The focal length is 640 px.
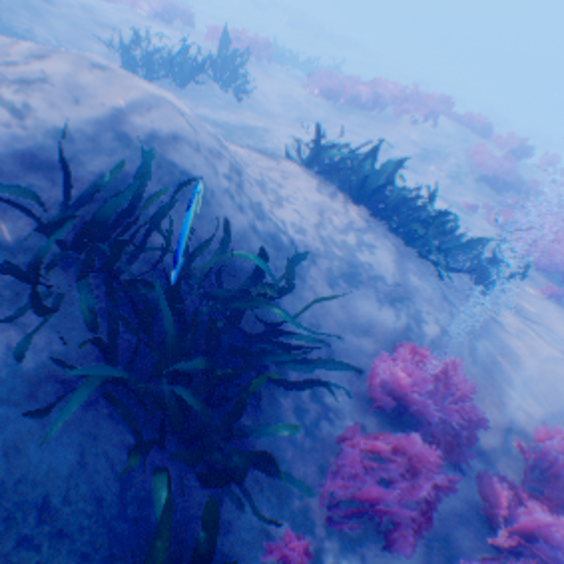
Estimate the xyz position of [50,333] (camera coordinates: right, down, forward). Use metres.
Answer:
(-1.70, 0.38, 4.50)

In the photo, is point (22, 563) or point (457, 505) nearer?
point (22, 563)

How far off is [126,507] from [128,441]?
48 cm

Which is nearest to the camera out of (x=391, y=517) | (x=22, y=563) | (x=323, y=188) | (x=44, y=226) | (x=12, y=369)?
(x=22, y=563)

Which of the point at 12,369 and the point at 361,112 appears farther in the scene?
the point at 361,112

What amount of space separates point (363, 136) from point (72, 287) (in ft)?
45.9

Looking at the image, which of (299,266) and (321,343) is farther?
(299,266)

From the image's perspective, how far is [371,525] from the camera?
543 centimetres

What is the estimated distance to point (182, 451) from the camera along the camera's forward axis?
14.6 ft

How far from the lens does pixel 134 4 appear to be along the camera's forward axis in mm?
20008

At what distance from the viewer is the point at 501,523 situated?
609 cm

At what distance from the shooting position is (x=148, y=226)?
5.08 m

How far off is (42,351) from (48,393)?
32 cm

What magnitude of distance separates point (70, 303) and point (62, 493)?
55.2 inches

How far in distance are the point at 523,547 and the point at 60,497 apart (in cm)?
423

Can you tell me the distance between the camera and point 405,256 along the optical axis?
28.7 feet

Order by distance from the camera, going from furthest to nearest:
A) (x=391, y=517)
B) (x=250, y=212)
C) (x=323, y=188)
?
1. (x=323, y=188)
2. (x=250, y=212)
3. (x=391, y=517)

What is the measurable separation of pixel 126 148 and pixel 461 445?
4.49 m

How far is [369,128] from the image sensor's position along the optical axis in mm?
18422

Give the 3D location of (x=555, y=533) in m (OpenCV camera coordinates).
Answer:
(2.42, 2.26, 6.03)

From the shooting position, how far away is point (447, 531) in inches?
240

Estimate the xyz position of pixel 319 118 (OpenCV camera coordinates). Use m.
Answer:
(0.98, -4.56, 18.03)

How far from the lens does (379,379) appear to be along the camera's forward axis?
6422 mm
